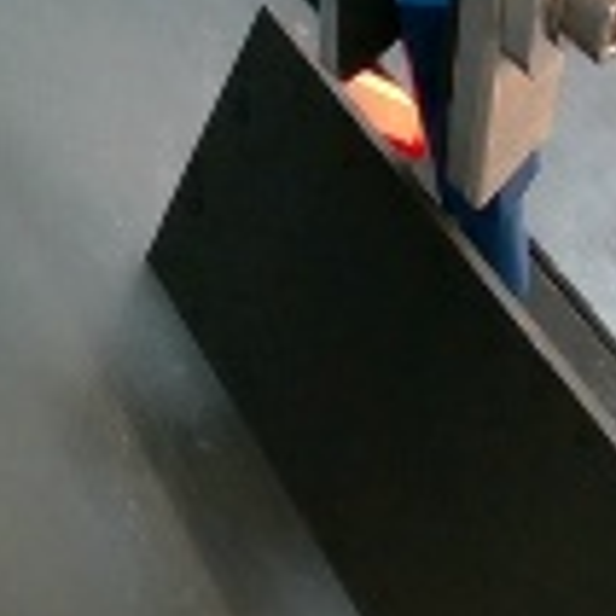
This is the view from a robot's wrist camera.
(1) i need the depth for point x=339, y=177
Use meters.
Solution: about 0.167 meters
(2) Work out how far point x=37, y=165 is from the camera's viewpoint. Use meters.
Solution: about 0.196 meters
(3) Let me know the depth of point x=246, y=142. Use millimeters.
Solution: about 181 millimeters
